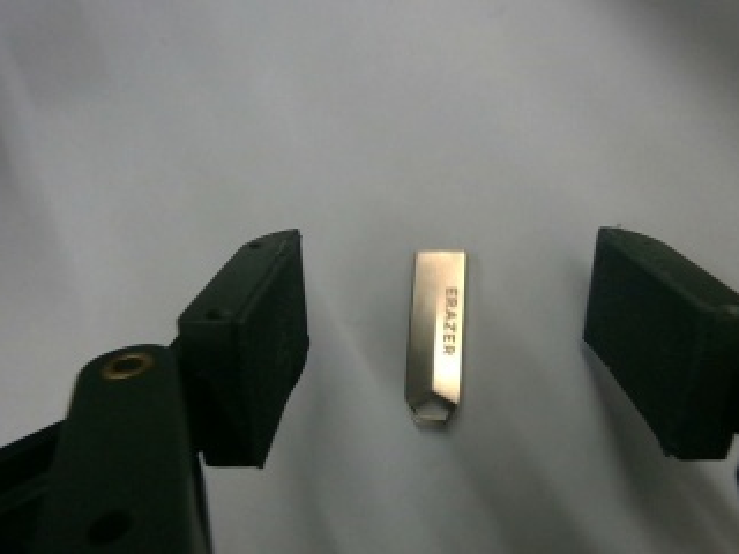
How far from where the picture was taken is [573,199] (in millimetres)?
114

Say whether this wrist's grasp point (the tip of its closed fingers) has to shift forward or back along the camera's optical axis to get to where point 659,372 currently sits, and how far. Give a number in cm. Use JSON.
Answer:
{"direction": "back", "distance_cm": 4.0}

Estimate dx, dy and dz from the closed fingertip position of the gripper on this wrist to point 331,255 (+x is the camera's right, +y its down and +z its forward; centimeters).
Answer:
(-2.8, -1.2, 1.4)

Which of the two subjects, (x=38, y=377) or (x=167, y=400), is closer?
(x=167, y=400)

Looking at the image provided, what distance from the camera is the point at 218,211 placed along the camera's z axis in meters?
0.139

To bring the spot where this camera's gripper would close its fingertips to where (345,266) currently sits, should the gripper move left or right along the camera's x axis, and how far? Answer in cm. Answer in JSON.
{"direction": "left", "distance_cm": 2.4}

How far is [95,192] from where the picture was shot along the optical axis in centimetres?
15.3

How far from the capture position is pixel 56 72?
0.175 meters

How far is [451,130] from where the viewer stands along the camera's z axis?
0.420ft

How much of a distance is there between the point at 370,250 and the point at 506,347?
0.040m

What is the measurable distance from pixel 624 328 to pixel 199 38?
6.00 inches

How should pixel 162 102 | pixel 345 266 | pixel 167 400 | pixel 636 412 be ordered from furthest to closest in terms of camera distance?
pixel 162 102 → pixel 345 266 → pixel 636 412 → pixel 167 400

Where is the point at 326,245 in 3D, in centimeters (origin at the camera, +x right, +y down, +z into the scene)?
(-1.0, -0.8, 12.7)

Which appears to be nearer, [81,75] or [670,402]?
[670,402]

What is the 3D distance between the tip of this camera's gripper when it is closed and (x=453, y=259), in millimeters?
11

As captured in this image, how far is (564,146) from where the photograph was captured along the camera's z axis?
119 mm

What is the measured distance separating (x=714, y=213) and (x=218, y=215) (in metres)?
0.121

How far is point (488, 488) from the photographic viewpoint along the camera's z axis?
0.099 meters

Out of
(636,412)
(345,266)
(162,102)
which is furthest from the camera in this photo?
(162,102)

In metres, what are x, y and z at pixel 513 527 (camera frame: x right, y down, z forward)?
(0.028, 0.049, 0.096)

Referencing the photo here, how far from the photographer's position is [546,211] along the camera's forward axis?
11.5cm

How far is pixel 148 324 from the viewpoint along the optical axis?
0.133 metres

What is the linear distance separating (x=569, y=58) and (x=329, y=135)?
0.066 m

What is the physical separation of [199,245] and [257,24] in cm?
7.4

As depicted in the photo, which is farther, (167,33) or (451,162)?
(167,33)

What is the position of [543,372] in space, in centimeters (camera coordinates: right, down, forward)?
(3.7, 2.0, 10.3)
